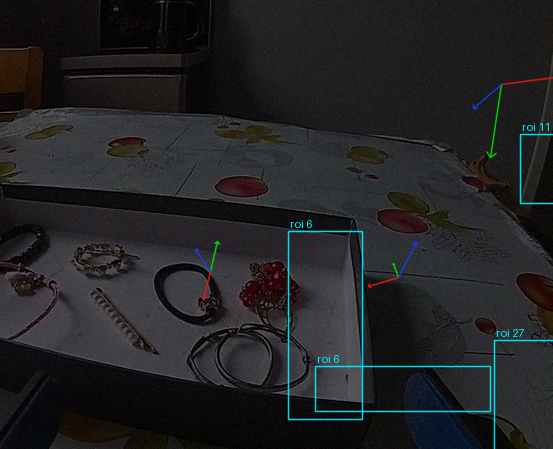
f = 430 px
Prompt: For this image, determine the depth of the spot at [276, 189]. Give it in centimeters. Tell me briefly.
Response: Roughly 44.0 centimetres.

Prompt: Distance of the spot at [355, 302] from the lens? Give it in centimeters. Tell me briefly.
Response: 23.3 centimetres, roughly.

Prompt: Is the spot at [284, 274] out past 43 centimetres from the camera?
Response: no

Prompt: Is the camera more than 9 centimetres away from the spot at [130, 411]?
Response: yes

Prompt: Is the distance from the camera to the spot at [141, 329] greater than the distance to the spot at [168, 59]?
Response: no

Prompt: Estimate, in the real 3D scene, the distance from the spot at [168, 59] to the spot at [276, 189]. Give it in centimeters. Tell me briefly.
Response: Around 84.3 centimetres, point to point.

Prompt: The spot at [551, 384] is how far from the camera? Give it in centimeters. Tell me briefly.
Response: 21.6 centimetres from the camera.

